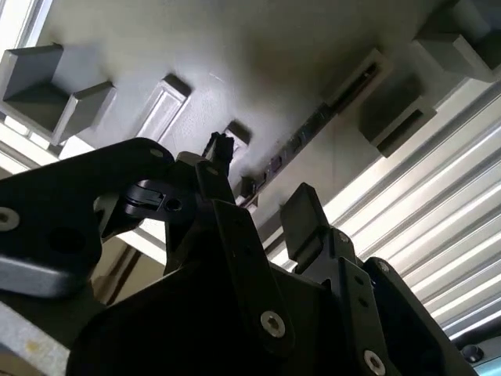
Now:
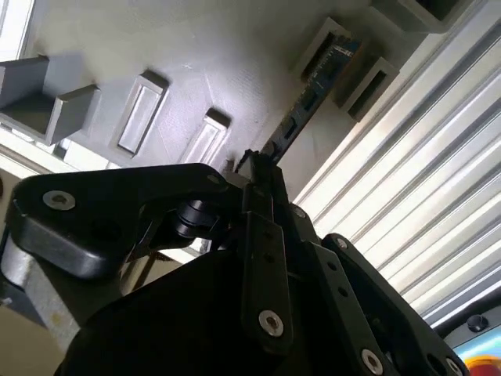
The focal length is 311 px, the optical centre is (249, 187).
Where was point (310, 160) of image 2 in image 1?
[326, 186]
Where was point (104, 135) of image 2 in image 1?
[114, 135]
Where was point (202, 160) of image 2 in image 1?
hidden
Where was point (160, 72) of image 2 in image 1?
[184, 78]
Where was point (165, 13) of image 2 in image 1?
[198, 17]
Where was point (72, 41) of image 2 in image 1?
[91, 33]
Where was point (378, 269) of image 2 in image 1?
hidden
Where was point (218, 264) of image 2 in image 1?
on the gripper
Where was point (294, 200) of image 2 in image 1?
hidden
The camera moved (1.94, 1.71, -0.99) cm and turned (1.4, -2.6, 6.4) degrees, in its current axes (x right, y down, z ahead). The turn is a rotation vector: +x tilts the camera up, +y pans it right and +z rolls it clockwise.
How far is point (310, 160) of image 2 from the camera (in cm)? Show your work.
Match in image 1: (326, 186)
Lens distortion: small
With the camera's turn undone = (326, 186) rotated by (-1.4, 2.6, -6.4) degrees = (341, 184)
Disparity in x = 341 - 310 = 31 px
Pixels from centre = 341 - 249 = 92 px
Depth = (focal length * move right - pixels from centre * move ahead) / disparity = (311 * 1.94 - 92 * (-0.99)) / 31 = (603.34 - (-91.08)) / 31 = 694.42 / 31 = 22.4 cm
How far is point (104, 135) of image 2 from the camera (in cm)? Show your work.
Match in image 1: (114, 135)
Lens distortion: small
With the camera's turn undone = (114, 135) rotated by (-1.4, 2.6, -6.4) degrees = (126, 158)
Disparity in y = 158 - 135 = 23 px
Pixels from centre = 158 - 187 = -29 px
Depth = (focal length * move down - pixels from centre * move ahead) / disparity = (311 * 1.71 - (-29) * (-0.99)) / 23 = (531.81 - 28.71) / 23 = 503.1 / 23 = 21.9 cm
